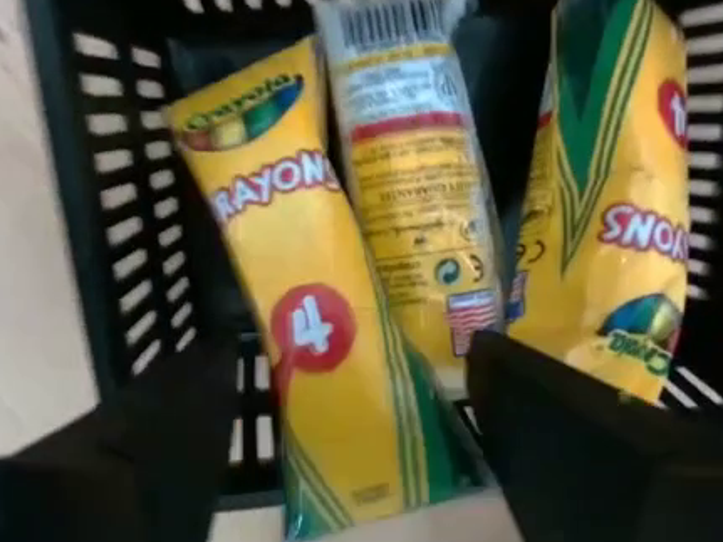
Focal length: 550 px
Query: To get my fingers lined up with the black basket near <94, 168>, which way and how far do I move sideways? Measure in mm. A rough figure will do.
Result: 44 to the left
Query: Find the depth of the black basket near <94, 168>. Measure in mm. A rough figure will do. Digits only.
Result: 90
